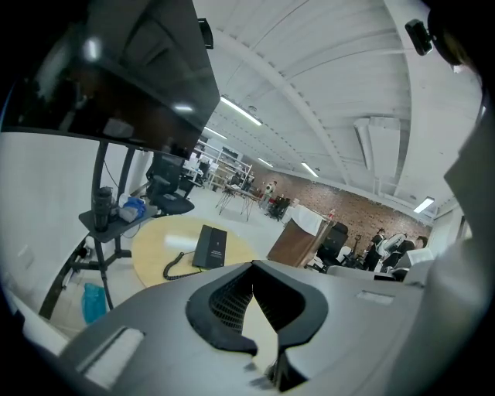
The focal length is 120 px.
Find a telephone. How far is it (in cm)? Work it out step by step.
Location: (209, 247)
Endpoints: (196, 245), (225, 252)
Size in pixels = sqrt((225 - 196)^2 + (252 - 245)^2) = 30 px
Real size ≈ 11.1 cm
Distance = focal length * real size / size in pixels = 120 * 11.1 / 30 = 44.4 cm
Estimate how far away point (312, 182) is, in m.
4.379
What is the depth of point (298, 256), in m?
1.183
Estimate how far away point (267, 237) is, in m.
2.574
